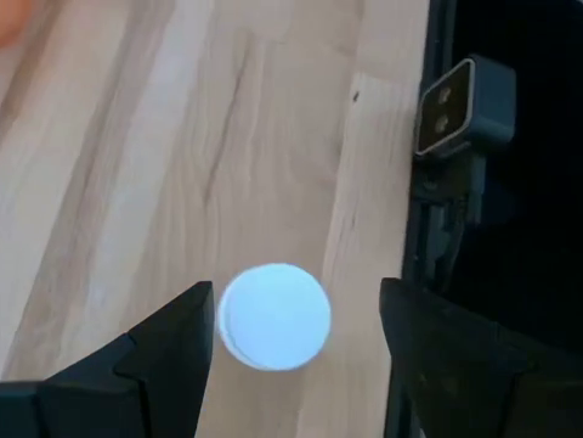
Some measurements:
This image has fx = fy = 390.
Prompt: Work out how far point (0,155) is from the camera's viewpoint. No need to be exact. Tell me briefly.
Response: In this image, the depth of point (0,155) is roughly 7 inches.

Prompt: How much is the distance from point (315,254) to point (81,368)? No need to be exact. Tell me briefly.
Response: The estimated distance from point (81,368) to point (315,254) is 6 inches.

Prompt: Say the depth of point (90,253). No need to be exact. Tell me briefly.
Response: Point (90,253) lies at roughly 7 inches from the camera.

Prompt: checking depth order, point (170,360) or point (315,254) nearer the camera? Tell me briefly.
Response: From the camera's viewpoint, the closer of point (170,360) and point (315,254) is point (170,360).

Prompt: please estimate depth for point (45,287)
No need to be exact. Tell me briefly.
Response: Measured from the camera, point (45,287) is 7 inches away.

Prompt: Report the depth value at point (371,196). No need to be exact. Tell me briefly.
Response: The camera is separated from point (371,196) by 9 inches.

Prompt: Guess how far point (81,368) is from the lens. No need to be exact. Tell me briefly.
Response: Looking through the camera, point (81,368) is about 2 inches away.

